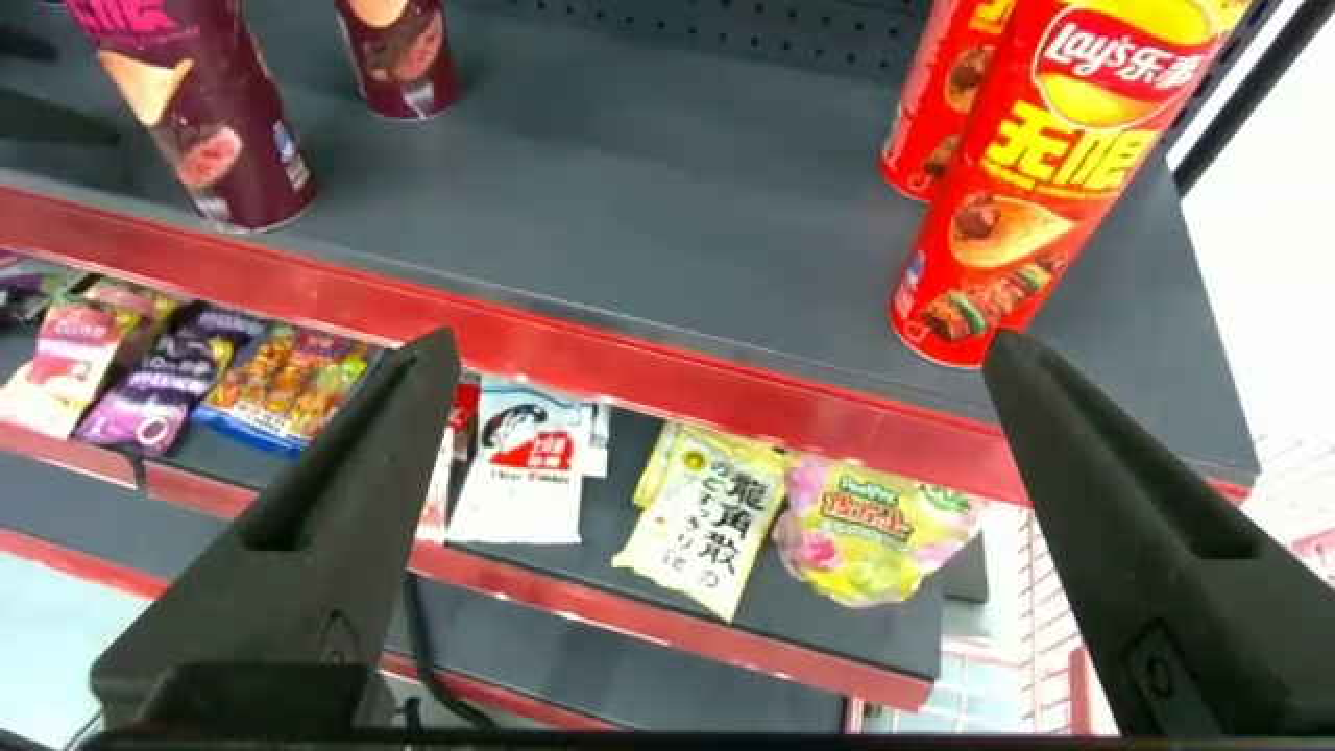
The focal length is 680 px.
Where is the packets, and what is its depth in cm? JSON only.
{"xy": [718, 512], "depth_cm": 72.3}
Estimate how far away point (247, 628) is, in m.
0.067
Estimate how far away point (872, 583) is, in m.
0.660
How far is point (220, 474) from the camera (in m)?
0.750
